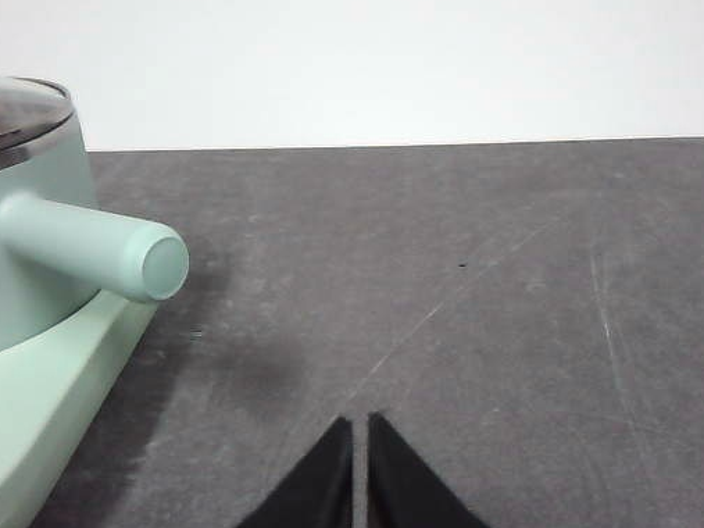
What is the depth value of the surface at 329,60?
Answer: 68.7 cm
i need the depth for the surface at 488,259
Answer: 47.5 cm
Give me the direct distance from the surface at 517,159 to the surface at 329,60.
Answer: 22.9 cm
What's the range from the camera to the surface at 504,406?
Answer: 32.7 cm
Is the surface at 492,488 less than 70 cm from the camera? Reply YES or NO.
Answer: YES
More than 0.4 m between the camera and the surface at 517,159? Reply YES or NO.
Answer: YES
